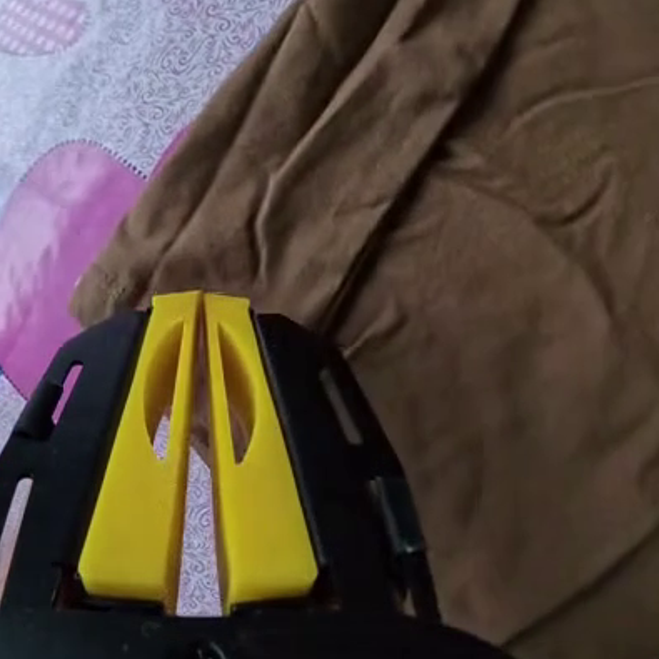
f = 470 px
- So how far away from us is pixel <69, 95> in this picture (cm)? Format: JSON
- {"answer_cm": 20.0}
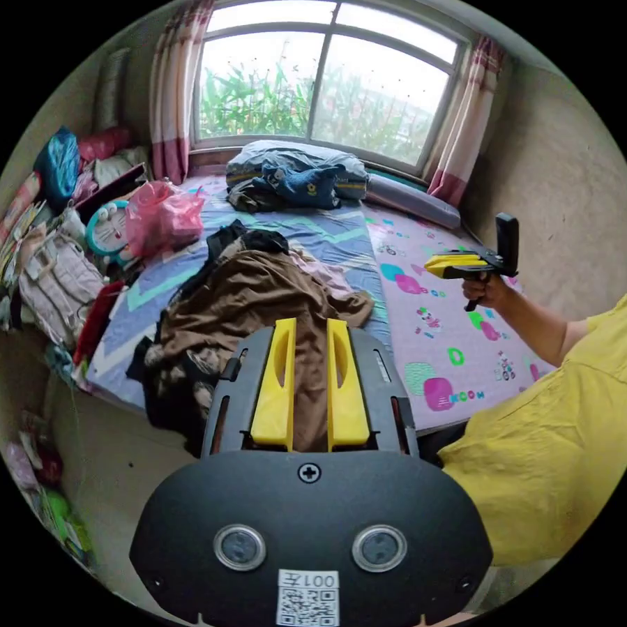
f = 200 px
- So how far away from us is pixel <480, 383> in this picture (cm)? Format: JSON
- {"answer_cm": 59.5}
